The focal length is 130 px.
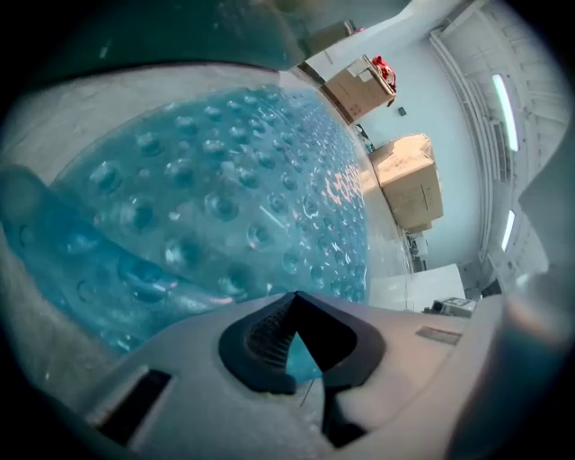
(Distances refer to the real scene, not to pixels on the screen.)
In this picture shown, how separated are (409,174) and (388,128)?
251.3cm

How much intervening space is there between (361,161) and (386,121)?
2.759 metres

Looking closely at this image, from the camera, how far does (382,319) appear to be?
5.9cm

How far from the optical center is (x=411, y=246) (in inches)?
91.68

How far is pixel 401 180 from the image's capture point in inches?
32.20

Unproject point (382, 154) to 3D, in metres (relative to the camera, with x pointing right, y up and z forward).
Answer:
(0.913, 0.771, 1.134)

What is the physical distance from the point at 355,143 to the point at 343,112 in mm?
499

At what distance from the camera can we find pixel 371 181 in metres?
0.733

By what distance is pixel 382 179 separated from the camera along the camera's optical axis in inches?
36.99

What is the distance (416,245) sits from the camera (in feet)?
8.672

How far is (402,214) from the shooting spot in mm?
1010

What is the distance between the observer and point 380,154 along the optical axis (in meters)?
1.159

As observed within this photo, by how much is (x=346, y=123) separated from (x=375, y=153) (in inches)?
19.95

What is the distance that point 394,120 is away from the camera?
1.947m

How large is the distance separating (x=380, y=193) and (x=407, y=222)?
515 millimetres

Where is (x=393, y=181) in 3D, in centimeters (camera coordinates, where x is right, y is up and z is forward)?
(75.3, 35.7, 85.5)

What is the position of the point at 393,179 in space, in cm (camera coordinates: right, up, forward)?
(75.7, 37.9, 85.5)
